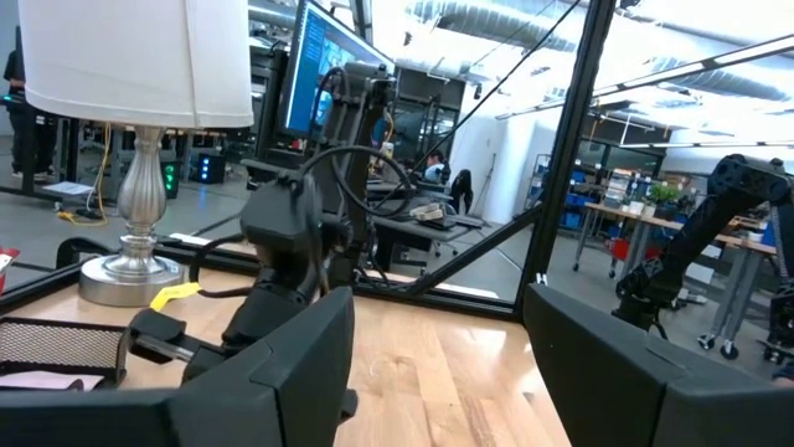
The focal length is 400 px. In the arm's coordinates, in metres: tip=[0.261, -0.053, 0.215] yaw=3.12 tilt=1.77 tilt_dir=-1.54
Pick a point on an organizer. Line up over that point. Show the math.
Organizer: pixel (45, 345)
Spot straight below the gripper: below the picture
Offset right in the picture ~ -0.305 m
Offset up in the picture ~ 0.237 m
Picture right, in the arm's axes = (cos(yaw), sin(yaw)) = (cos(3.12), sin(3.12)) = (-1.000, 0.022)
Picture up, in the arm's axes = (-sin(yaw), cos(yaw)) = (-0.022, -1.000)
Move = offset right * picture right + offset up * picture up = -0.305 * (-1.000, 0.022) + 0.237 * (-0.022, -1.000) = (0.300, -0.244) m
New position = tip + move = (0.261, -0.053) + (0.300, -0.244) = (0.561, -0.297) m
Distance to move = sqrt(0.300**2 + (-0.244)**2) = 0.387 m
Already lined up (within 0.02 m)? 0.387 >= 0.02, so no
